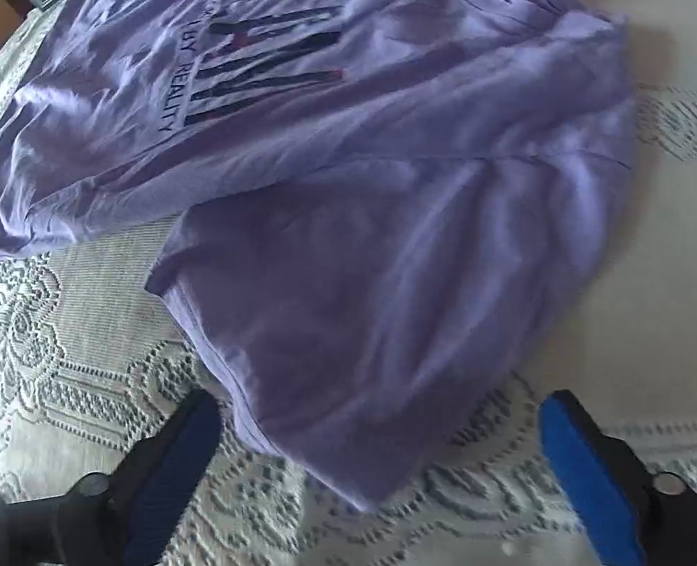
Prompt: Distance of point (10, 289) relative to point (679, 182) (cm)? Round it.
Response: About 37 centimeters.

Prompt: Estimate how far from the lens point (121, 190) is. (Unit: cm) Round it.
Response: About 20 centimeters from the camera.

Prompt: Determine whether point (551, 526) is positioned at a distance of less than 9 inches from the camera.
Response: Yep

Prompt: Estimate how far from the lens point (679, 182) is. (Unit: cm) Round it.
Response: Estimated at 13 centimeters.

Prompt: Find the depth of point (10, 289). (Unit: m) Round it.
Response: I'd estimate 0.22 meters.

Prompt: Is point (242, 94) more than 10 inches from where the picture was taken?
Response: Nope

